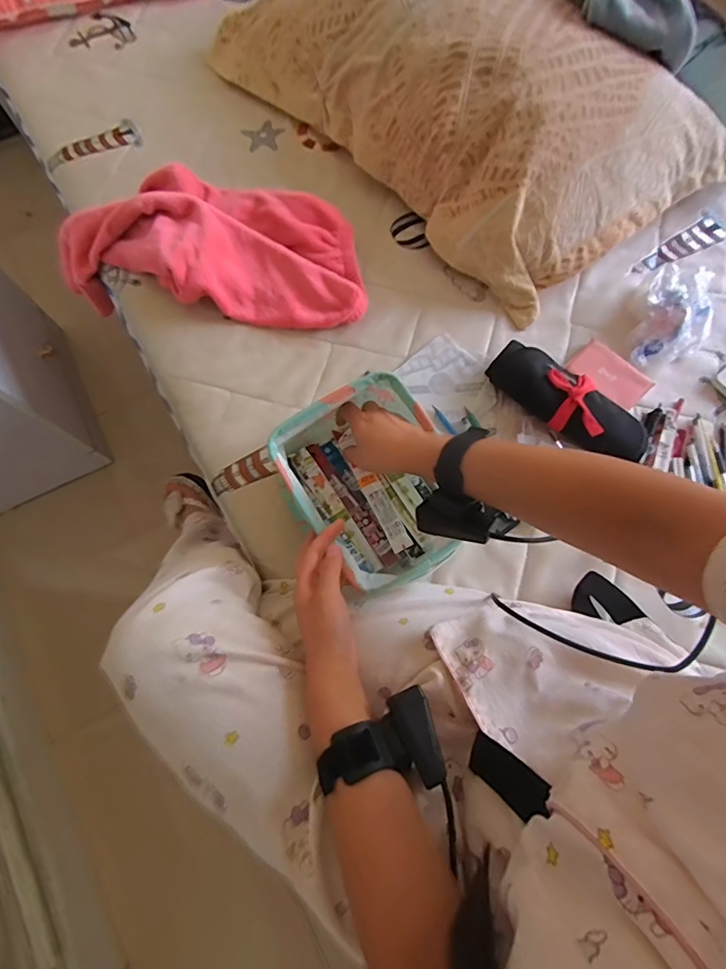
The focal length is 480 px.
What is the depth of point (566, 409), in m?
0.572
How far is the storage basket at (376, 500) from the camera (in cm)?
53.0
